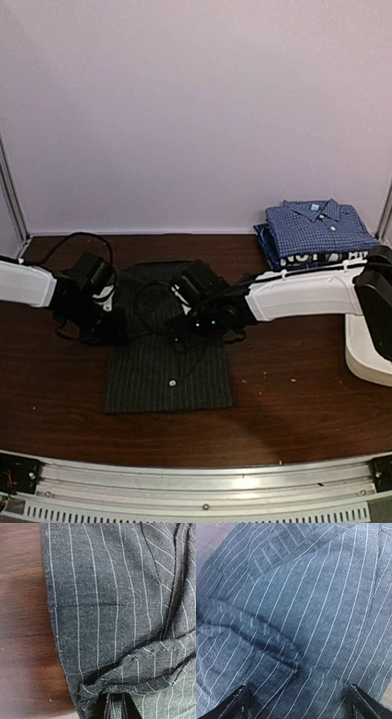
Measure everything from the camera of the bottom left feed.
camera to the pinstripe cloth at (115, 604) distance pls 81 mm
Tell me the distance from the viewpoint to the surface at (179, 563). 87 mm
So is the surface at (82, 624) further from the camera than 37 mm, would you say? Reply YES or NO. YES
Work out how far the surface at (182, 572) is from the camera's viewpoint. 89 mm
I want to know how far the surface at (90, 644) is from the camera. 80 mm
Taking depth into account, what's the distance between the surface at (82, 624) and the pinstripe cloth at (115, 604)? 23 mm
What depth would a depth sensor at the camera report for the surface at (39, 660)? 81 mm
